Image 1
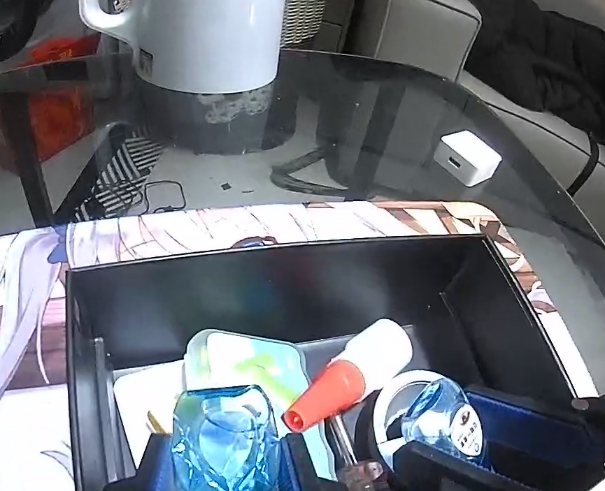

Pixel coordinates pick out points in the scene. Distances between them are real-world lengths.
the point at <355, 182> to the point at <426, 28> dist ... 23.9 inches
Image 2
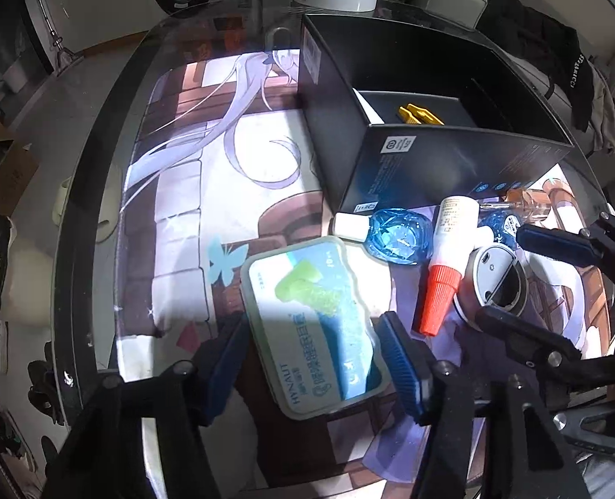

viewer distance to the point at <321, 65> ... 4.4 inches
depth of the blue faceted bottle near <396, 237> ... 5.4 inches
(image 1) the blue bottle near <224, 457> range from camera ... 4.0 inches
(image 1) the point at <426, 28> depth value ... 29.2 inches
